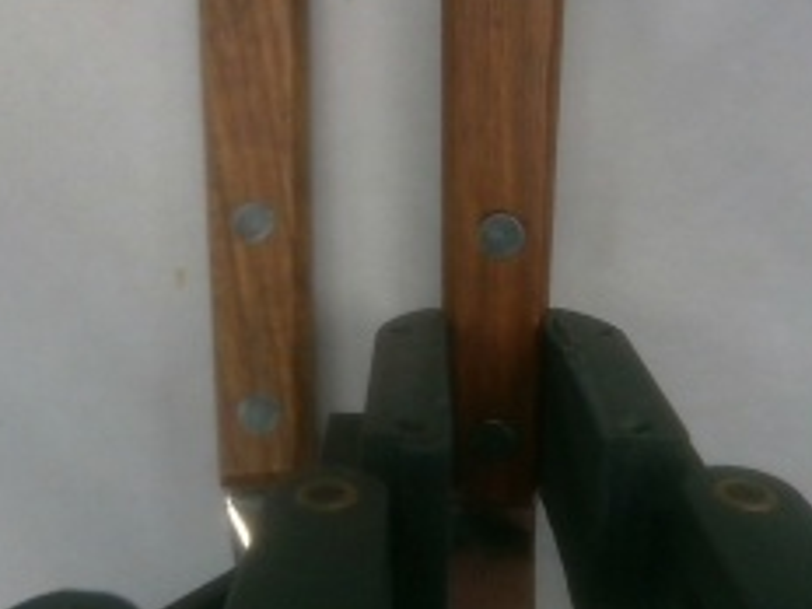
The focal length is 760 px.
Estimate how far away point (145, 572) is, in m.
0.12
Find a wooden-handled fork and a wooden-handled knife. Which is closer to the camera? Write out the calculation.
Wooden-handled fork: at (253, 162), depth ~ 10.9 cm
Wooden-handled knife: at (498, 162), depth ~ 8.1 cm
Compare the depths: 8.1 < 10.9
Answer: wooden-handled knife
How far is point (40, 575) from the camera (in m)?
0.12
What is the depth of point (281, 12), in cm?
10.9
